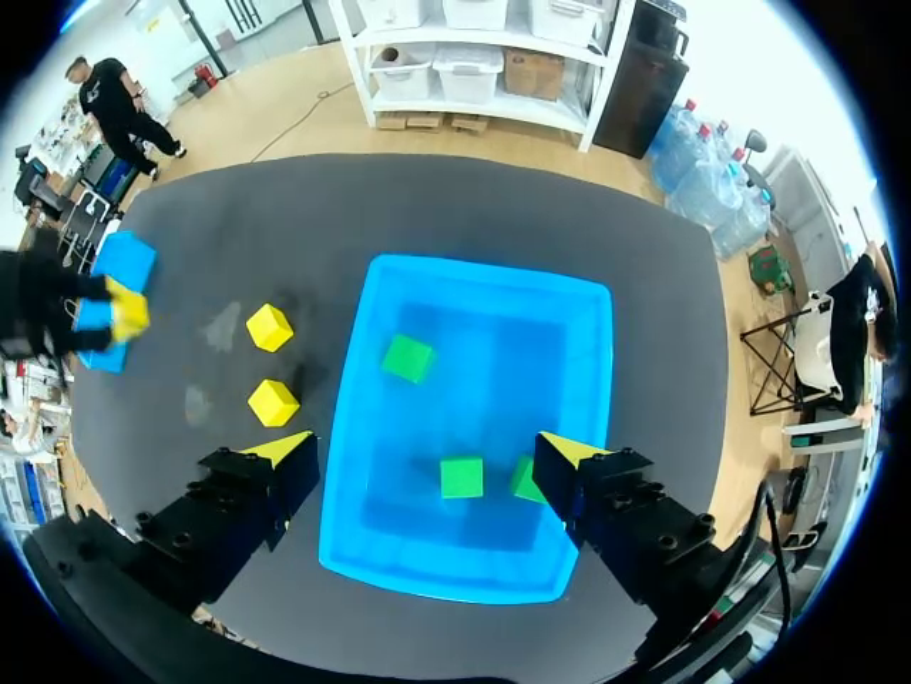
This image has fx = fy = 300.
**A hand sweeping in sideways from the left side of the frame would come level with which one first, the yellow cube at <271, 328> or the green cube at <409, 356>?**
the yellow cube

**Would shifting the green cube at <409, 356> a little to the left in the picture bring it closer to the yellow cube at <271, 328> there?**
yes

